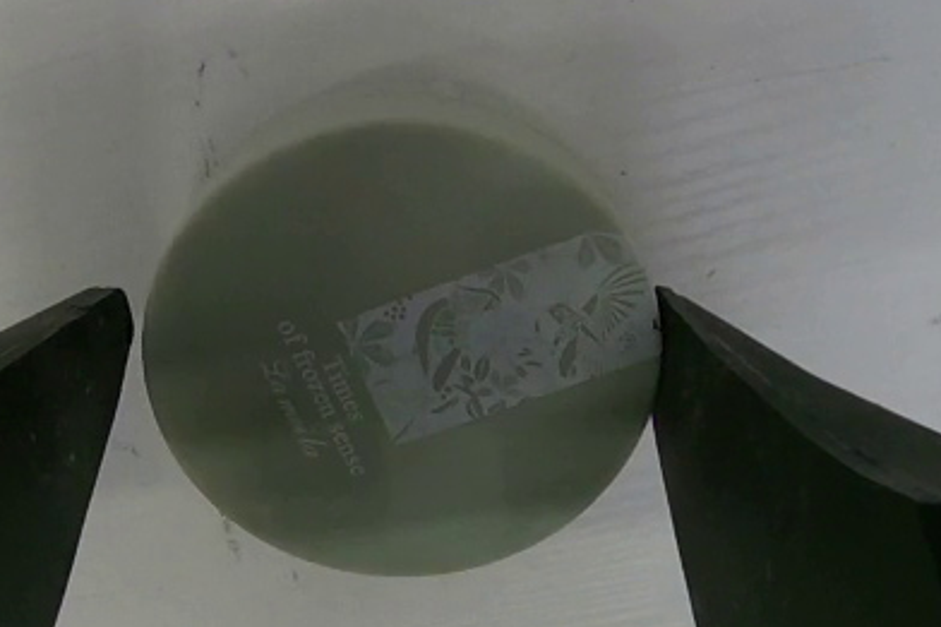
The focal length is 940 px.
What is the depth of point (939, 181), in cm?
15.8
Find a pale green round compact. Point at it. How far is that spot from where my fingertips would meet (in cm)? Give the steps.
Where the fingertips would meet: at (383, 316), depth ~ 14.9 cm
Pale green round compact: at (399, 330), depth ~ 13.3 cm
Ahead = object depth - fingertip depth = 13.3 - 14.9 = -1.6 cm
Right of the fingertips ~ 0.3 cm
Down from the fingertips ~ 0.0 cm
Distance = sqrt(ahead**2 + right**2 + down**2) = sqrt((-1.6)**2 + 0.3**2 + 0.0**2) = 1.6 cm
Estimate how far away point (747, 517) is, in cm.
10.6
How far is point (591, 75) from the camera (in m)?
0.151
